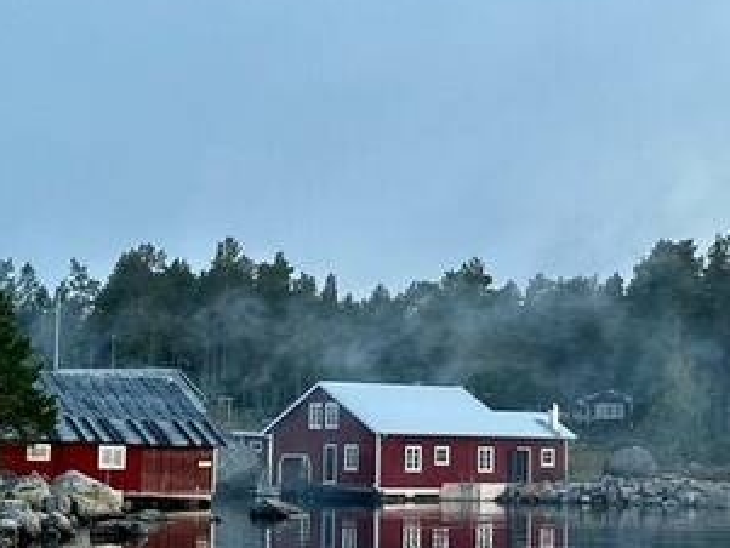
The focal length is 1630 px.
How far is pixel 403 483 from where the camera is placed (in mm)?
75954

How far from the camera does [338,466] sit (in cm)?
7752

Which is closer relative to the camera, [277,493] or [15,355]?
[15,355]

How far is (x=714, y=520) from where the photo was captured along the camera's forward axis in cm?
5979

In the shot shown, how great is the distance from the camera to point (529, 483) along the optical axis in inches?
3067

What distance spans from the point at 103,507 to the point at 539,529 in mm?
14180

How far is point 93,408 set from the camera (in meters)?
64.8

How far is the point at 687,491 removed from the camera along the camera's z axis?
2864 inches

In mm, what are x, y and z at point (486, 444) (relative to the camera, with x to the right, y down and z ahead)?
(5832, 8202, 78310)

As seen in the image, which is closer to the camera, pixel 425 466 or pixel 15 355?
pixel 15 355

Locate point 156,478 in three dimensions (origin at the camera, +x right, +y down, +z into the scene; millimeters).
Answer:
(-8096, 7965, 64296)

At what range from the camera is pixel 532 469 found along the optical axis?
3125 inches

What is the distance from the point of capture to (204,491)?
6568 centimetres

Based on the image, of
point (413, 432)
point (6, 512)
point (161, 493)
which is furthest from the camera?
point (413, 432)

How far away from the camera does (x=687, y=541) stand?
4582cm

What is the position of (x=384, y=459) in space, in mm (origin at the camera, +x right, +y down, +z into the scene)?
(914, 8545, 75510)

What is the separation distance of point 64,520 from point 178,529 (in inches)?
171

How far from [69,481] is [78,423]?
26.9 feet

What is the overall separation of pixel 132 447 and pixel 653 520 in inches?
795

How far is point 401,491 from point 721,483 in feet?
48.8

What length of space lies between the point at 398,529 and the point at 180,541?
9253 millimetres

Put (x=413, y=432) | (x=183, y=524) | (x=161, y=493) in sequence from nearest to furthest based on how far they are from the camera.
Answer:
(x=183, y=524) → (x=161, y=493) → (x=413, y=432)
